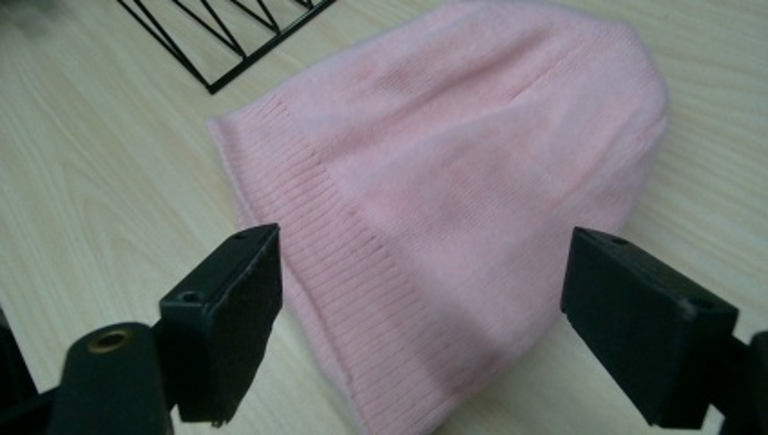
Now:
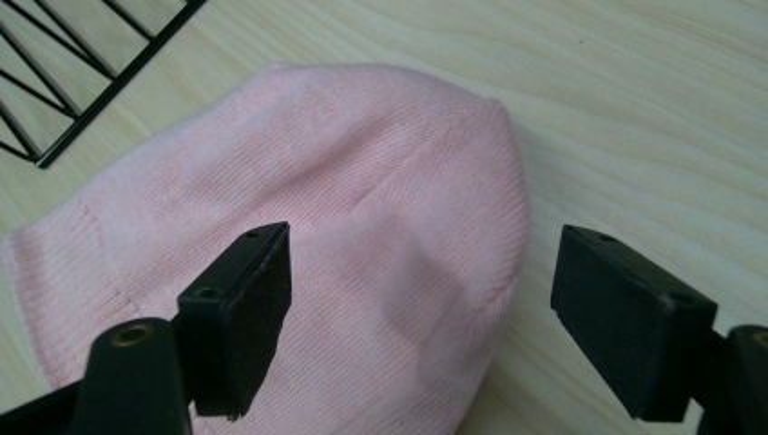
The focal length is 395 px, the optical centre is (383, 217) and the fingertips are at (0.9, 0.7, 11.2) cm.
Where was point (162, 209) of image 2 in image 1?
[353, 96]
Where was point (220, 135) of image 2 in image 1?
[415, 38]
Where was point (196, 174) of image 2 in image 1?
[389, 69]
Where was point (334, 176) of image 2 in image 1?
[497, 76]
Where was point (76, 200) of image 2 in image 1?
[270, 95]
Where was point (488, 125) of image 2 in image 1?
[621, 33]
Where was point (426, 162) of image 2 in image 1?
[577, 61]
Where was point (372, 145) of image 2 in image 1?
[531, 52]
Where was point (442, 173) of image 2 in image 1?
[590, 69]
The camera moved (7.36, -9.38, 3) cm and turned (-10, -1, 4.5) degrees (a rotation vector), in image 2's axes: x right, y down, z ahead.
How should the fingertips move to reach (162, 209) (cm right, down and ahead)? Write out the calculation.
Match in image 1: (353, 96)
Lens distortion: small
Corrected for the turn = (353, 96) rotated by (10, 1, -4.5) degrees = (345, 19)
Disparity in y = 19 - 209 = -190 px
Pixels from centre = 19 - 217 = -198 px
Depth = (focal length × move down - pixels from centre × move ahead) / disparity = (395 × (-9.38) - (-198) × 3) / (-190) = (-3705.1 - (-594)) / (-190) = -3111.1 / (-190) = 16.4 cm
Right of the camera = (x - centre x) × depth / focal length = (162 - 383) × 16.4 / 395 = -9.2 cm
Down from the camera = (y - centre y) × depth / focal length = (209 - 217) × 16.4 / 395 = -0.3 cm
From the fingertips = (right, down, depth) - fingertips = (-9.2, -0.3, 16.4) - (0.9, 0.7, 11.2) = (-10.1, -1.0, 5.2) cm
Between the fingers? no
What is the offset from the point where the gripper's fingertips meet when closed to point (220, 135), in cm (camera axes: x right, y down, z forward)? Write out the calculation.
Match in image 1: (415, 38)
Lens distortion: small
Corrected for the turn = (415, 38) rotated by (10, 1, -4.5) degrees = (407, -56)
Disparity in y = -56 - 135 = -191 px
Pixels from centre = -56 - 217 = -273 px
Depth = (focal length × move down - pixels from centre × move ahead) / disparity = (395 × (-9.38) - (-273) × 3) / (-191) = (-3705.1 - (-819)) / (-191) = -2886.1 / (-191) = 15.1 cm
Right of the camera = (x - centre x) × depth / focal length = (220 - 383) × 15.1 / 395 = -6.2 cm
Down from the camera = (y - centre y) × depth / focal length = (135 - 217) × 15.1 / 395 = -3.1 cm
From the fingertips = (right, down, depth) - fingertips = (-6.2, -3.1, 15.1) - (0.9, 0.7, 11.2) = (-7.1, -3.8, 3.9) cm
Between the fingers? no
